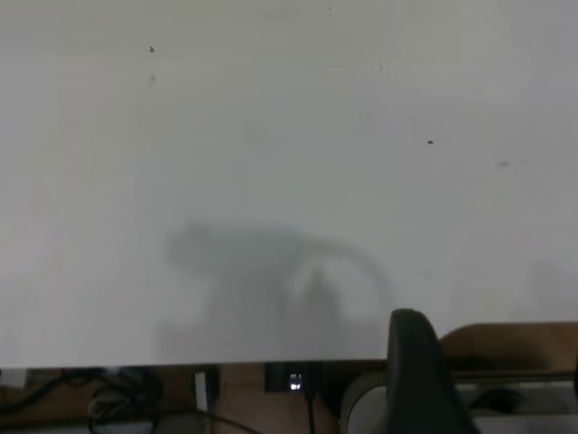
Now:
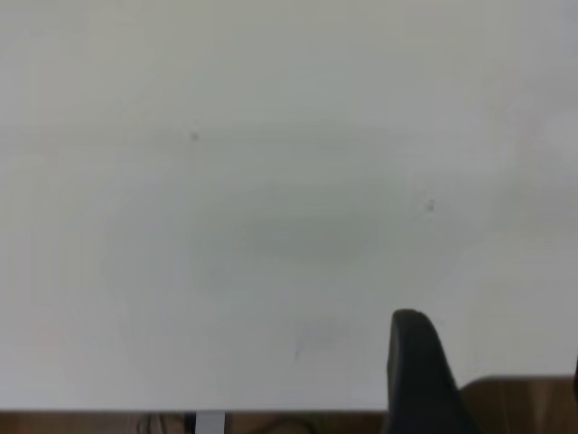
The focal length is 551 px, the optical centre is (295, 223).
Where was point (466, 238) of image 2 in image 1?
[463, 181]
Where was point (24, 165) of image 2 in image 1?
out of view
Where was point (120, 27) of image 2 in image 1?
out of view
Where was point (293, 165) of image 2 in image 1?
[271, 91]
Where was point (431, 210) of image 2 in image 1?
[427, 148]
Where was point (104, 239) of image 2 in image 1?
[58, 187]
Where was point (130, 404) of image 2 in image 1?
[112, 364]
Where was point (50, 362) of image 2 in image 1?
[22, 324]
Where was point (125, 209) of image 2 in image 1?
[78, 149]
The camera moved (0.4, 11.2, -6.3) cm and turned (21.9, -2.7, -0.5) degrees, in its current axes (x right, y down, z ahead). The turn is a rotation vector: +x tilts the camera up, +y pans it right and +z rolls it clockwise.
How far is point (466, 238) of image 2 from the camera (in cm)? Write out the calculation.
Match in image 1: (463, 181)
Lens distortion: small
With the camera's turn undone = (463, 181) rotated by (-21.9, 2.7, 0.5) degrees = (500, 400)
Shift in y = 400 - 238 = 162 px
Pixels from centre = 400 - 223 = 177 px
Depth = (focal length * move down - pixels from centre * move ahead) / shift = (551 * 11.2 - 177 * (-6.3)) / 162 = (6171.2 - (-1115.1)) / 162 = 7286.3 / 162 = 45.0 cm
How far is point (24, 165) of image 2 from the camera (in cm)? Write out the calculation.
Match in image 1: out of view, so can't triangulate
Depth ≈ 47.6 cm
